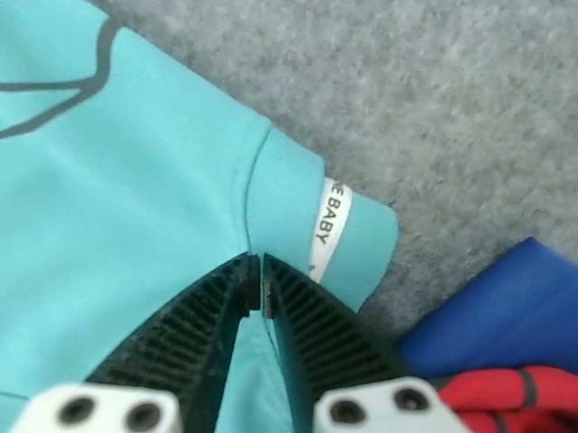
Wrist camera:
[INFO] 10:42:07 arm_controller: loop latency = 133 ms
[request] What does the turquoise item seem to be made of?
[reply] It seems to be made of soft fabric.
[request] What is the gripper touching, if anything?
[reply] Apparently the turquoise fabric
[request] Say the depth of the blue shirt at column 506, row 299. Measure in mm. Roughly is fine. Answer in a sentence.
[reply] The blue shirt at column 506, row 299 sits about 131 millimetres away.
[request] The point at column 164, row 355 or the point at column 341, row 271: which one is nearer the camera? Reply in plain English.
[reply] The point at column 164, row 355, by the look of it.
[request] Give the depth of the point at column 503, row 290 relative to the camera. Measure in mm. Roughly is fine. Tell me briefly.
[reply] It's roughly 132 millimetres from the lens.
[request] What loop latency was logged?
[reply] The logged loop latency was 133 ms.
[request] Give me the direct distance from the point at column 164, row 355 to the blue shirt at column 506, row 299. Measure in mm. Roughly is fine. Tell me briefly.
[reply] My estimate is 105 millimetres.
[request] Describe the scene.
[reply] A turquoise piece of clothing with a dark line design and a white printed strip lies on a speckled grey surface. To the lower right are a blue item and a red item with dark stripes. A gripper with black fingers reaches in from the bottom of the view.
